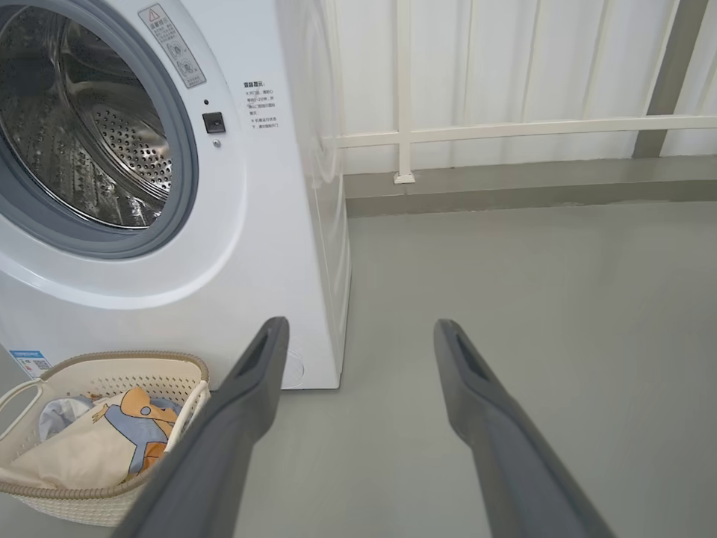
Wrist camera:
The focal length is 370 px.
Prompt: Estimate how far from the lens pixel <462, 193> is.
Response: Roughly 117.6 centimeters.

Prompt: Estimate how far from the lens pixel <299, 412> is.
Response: Roughly 59.5 centimeters.

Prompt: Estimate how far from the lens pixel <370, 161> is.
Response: Roughly 125.5 centimeters.

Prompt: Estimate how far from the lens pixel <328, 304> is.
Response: Roughly 52.7 centimeters.

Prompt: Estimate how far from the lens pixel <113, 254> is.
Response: Roughly 49.1 centimeters.

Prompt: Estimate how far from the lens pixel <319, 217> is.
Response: Roughly 47.5 centimeters.

